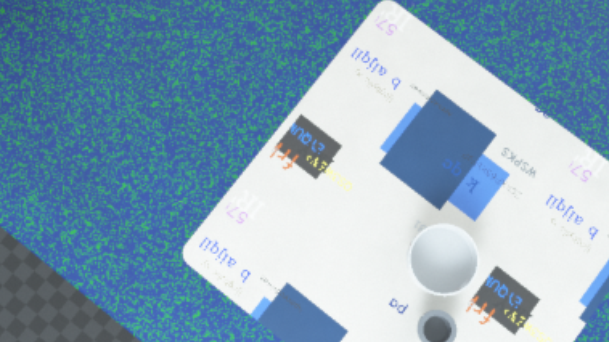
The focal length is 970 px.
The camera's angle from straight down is 6°.
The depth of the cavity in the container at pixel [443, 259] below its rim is 26 millimetres.
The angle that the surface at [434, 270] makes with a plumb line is 90°.
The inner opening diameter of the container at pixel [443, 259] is 59 millimetres.
